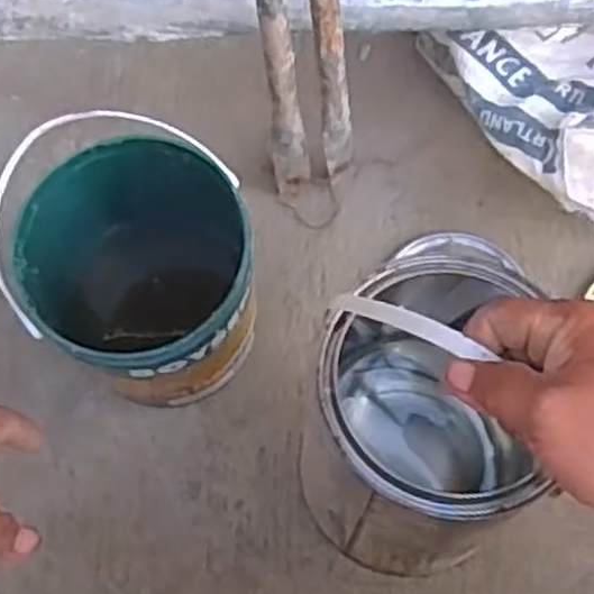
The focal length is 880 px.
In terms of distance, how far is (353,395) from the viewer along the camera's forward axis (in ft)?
2.30

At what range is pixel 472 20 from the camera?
699 millimetres

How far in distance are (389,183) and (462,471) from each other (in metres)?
0.30

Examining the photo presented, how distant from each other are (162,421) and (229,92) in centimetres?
36.9

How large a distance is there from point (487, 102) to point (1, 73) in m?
0.49

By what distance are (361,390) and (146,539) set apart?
24.1cm

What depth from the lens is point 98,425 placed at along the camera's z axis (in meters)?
0.80

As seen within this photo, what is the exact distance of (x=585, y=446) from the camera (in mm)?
355

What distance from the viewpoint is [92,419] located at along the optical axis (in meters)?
0.80

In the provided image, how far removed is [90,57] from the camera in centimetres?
89.6

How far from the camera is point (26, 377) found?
2.616 feet

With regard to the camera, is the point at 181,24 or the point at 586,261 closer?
the point at 181,24

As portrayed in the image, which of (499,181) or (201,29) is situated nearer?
(201,29)

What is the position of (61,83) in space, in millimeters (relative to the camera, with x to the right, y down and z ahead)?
(-242, -219, 900)

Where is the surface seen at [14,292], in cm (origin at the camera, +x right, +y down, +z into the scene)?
(-20.0, -0.3, 62.8)

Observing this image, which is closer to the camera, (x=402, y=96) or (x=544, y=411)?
(x=544, y=411)

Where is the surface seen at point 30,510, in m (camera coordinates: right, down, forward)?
(-0.230, 0.184, 0.774)

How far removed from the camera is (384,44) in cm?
91.7

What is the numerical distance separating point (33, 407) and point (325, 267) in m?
0.30

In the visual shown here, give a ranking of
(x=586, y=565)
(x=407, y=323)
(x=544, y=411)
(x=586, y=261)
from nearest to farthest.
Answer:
(x=544, y=411), (x=407, y=323), (x=586, y=565), (x=586, y=261)

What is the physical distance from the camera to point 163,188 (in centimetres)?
75.7

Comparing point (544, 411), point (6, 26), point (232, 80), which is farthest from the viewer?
point (232, 80)

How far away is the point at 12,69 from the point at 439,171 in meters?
0.45
